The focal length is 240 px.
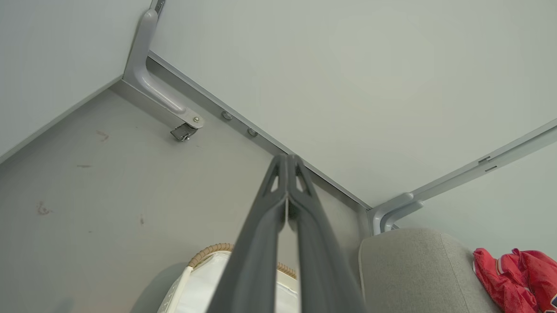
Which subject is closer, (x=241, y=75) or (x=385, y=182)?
(x=241, y=75)

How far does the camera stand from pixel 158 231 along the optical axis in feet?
1.581

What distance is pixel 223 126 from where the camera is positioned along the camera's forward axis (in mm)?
759

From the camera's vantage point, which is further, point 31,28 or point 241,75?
point 241,75

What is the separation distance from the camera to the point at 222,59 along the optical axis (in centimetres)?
59.8

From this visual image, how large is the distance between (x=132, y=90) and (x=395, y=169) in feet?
2.712

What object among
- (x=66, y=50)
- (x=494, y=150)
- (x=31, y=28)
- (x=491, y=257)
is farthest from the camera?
(x=494, y=150)

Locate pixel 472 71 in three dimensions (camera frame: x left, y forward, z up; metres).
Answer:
(-0.463, 0.527, 0.202)

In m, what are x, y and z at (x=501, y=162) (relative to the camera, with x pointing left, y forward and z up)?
(-0.699, 0.694, -0.019)

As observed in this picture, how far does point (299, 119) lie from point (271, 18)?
279 millimetres

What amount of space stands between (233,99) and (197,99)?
13.9 cm

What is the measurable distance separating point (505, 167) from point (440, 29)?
52.9 cm

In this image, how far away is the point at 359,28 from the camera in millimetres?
505

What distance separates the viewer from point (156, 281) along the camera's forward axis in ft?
1.420

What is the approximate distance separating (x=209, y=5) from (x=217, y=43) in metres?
0.084

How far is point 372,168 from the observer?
30.89 inches

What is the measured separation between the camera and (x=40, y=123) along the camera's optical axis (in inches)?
14.04

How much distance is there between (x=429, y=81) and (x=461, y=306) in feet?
1.635

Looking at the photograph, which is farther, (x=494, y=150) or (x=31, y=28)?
(x=494, y=150)

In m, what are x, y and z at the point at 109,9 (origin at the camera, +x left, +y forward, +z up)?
(0.254, 0.330, 0.221)

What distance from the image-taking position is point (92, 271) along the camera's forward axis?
0.384 meters

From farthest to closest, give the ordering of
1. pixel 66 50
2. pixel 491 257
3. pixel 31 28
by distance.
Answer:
pixel 491 257 → pixel 66 50 → pixel 31 28

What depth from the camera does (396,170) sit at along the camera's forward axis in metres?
0.775
